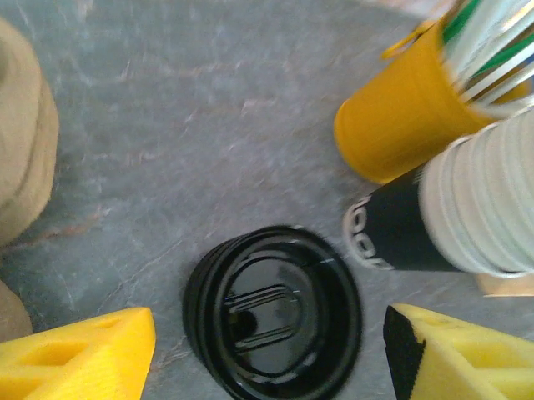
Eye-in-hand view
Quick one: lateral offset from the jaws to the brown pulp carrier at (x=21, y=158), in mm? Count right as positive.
-97
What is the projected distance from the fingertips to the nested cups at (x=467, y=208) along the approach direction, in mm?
83
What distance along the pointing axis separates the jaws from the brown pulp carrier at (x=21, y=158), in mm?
52
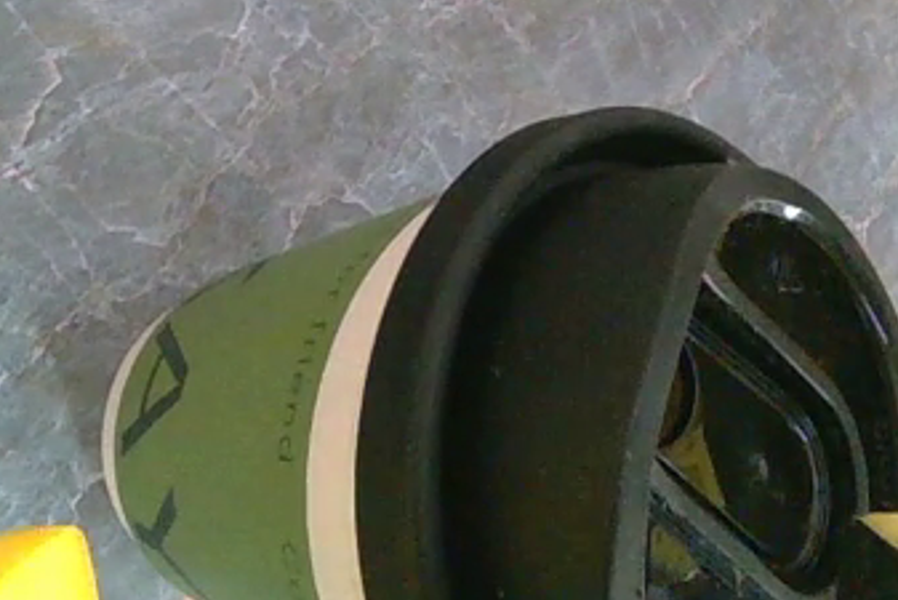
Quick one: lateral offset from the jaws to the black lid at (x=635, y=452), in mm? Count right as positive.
+15
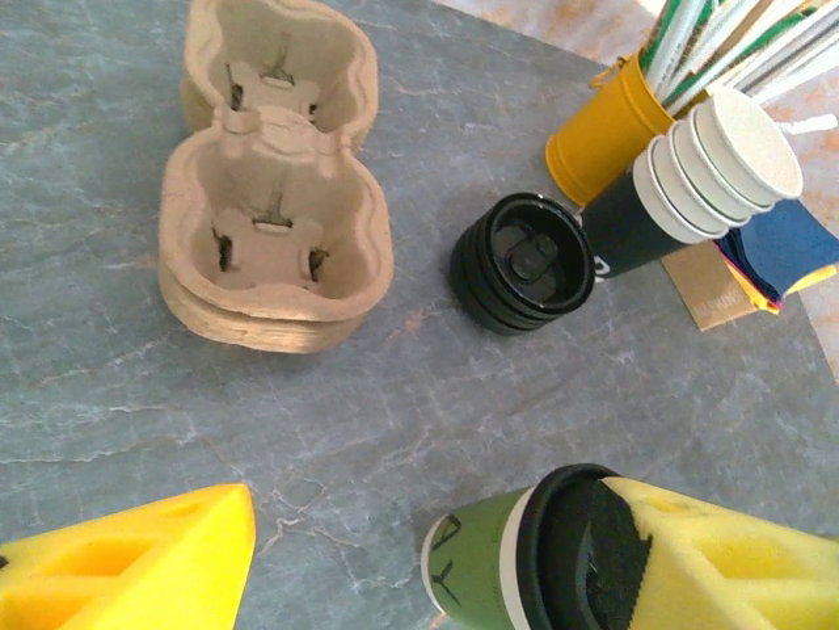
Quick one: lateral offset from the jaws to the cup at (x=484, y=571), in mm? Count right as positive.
+29
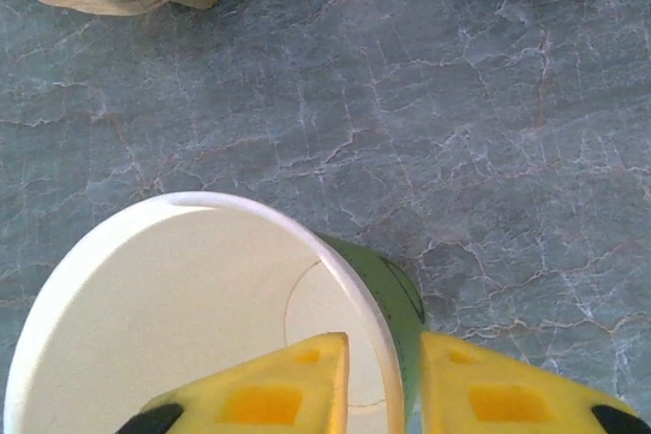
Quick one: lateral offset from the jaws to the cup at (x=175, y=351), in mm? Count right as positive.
-59
